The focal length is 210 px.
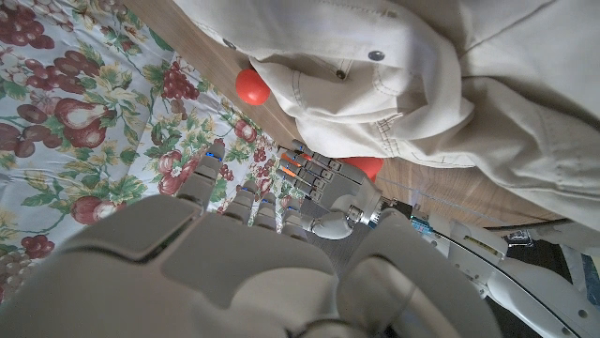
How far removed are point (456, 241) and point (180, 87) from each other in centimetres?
62.8

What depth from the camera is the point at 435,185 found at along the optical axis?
450 mm

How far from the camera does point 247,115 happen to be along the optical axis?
0.704 m

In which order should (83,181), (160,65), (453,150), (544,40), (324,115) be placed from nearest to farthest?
(544,40)
(453,150)
(324,115)
(83,181)
(160,65)

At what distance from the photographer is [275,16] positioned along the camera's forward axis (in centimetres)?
13.2

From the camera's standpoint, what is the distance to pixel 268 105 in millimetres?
507

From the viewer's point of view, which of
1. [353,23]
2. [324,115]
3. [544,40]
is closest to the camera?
[544,40]

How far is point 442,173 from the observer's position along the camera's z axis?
388 millimetres

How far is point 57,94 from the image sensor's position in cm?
38.4

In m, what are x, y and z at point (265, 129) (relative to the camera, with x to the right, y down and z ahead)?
(-0.107, -0.148, 0.738)

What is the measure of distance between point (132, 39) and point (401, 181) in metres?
0.682

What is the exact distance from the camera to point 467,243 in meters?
0.281

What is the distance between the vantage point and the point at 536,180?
118mm

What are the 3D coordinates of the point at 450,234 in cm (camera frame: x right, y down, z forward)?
(21.6, 7.8, 29.1)

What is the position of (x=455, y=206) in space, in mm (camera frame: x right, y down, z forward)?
(383, 71, 500)

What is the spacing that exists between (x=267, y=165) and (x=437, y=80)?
773 millimetres

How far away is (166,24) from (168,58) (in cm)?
11.3

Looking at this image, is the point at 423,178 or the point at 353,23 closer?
the point at 353,23

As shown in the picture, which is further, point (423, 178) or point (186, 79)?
point (186, 79)

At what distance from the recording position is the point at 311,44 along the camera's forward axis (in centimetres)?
13.9

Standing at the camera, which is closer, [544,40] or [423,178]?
[544,40]

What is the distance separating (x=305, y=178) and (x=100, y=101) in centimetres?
44.7

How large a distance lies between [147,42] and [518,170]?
24.81 inches
